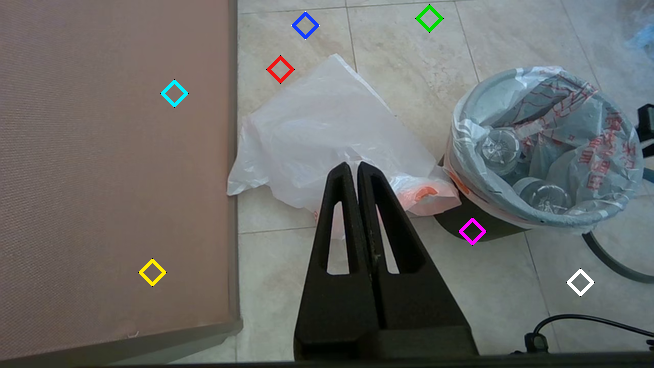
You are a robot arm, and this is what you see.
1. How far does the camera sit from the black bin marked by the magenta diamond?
approximately 62.3 centimeters
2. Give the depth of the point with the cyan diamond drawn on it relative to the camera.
approximately 48.5 centimeters
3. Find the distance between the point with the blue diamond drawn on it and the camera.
approximately 89.0 centimeters
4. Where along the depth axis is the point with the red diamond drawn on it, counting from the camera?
approximately 83.9 centimeters
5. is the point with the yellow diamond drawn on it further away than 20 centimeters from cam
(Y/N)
Y
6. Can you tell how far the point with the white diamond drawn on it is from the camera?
approximately 66.8 centimeters
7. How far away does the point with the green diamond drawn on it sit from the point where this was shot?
approximately 90.5 centimeters
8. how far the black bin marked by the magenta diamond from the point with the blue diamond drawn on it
approximately 66.5 centimeters
